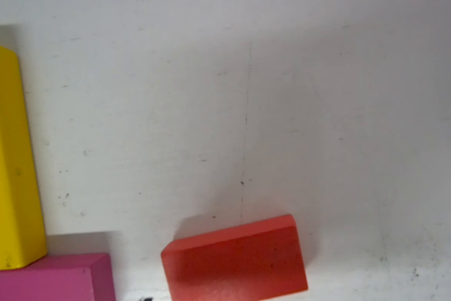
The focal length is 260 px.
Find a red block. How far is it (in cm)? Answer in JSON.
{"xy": [235, 266], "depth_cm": 11.1}
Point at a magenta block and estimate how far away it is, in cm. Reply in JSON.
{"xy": [54, 295], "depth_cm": 11.5}
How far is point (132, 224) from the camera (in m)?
0.125
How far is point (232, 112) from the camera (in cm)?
11.9
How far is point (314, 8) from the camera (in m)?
0.115
